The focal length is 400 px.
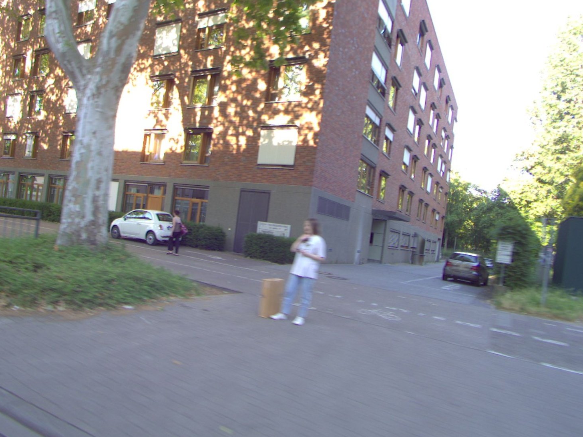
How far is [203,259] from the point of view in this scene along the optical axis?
14181mm

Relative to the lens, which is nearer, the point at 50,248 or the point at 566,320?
the point at 50,248

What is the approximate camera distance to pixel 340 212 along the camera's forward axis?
21047mm

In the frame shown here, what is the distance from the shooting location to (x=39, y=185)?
27958 millimetres

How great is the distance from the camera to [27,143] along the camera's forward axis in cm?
2920

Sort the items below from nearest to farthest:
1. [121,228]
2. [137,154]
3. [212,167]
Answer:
[121,228] < [212,167] < [137,154]

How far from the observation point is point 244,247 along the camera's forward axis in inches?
658

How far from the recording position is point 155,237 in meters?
16.5

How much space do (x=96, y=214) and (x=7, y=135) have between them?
3013cm

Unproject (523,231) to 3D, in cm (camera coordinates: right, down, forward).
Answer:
(759, 44, 1357)

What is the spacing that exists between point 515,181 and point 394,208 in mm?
48348

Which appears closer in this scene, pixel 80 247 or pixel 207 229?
pixel 80 247

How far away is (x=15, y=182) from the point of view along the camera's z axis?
95.7 ft

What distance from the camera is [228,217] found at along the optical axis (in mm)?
19529

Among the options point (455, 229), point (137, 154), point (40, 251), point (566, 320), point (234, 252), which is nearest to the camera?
point (40, 251)

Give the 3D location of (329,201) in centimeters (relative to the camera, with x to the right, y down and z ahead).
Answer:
(183, -78, 1954)

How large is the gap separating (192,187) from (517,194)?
59.3 metres

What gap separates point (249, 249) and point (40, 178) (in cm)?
2137

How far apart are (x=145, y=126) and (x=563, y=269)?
21285 millimetres

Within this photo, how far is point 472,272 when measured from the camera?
20332 mm

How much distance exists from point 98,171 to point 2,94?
107 feet

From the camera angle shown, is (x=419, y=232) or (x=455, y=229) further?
(x=455, y=229)

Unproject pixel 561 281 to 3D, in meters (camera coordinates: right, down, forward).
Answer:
(10.02, 2.28, 15.41)
